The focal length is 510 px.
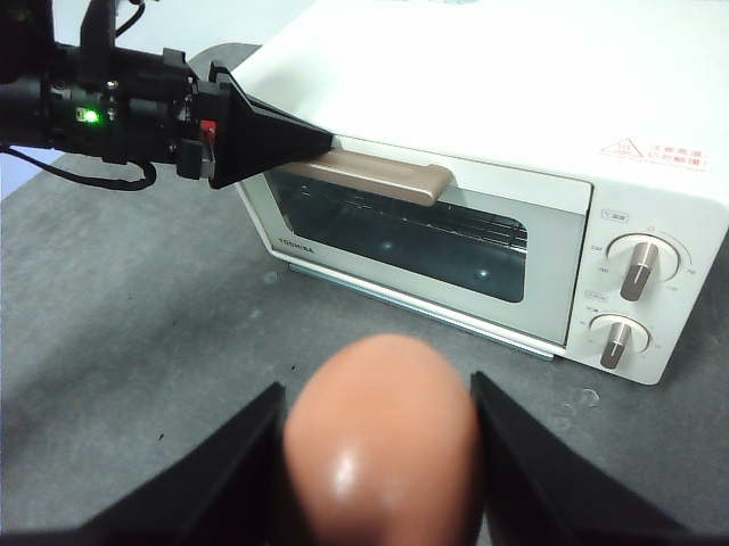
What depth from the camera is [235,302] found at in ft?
1.717

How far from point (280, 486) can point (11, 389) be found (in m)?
0.526

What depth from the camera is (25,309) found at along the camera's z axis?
565 mm

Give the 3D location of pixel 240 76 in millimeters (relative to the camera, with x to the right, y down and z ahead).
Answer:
(-103, -152, 402)

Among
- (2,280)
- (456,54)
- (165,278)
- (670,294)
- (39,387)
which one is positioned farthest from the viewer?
(2,280)

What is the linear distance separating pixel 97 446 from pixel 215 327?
0.461 feet

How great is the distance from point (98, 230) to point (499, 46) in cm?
51.9

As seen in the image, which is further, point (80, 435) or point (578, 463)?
point (80, 435)

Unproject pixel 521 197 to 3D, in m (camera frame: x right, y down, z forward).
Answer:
(0.086, -0.043, 0.300)

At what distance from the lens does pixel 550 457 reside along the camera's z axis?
3.27 inches

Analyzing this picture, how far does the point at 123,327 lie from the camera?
52.6 centimetres

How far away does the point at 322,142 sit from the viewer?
33.4 cm

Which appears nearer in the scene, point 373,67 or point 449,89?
point 449,89

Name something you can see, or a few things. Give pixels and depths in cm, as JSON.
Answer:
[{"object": "smooth reddish-brown egg", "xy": [382, 439], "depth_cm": 9.1}]

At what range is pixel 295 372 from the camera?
0.457m

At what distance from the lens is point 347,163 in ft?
1.077

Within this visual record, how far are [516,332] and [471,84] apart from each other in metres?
0.191

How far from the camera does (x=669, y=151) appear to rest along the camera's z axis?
26.6 centimetres
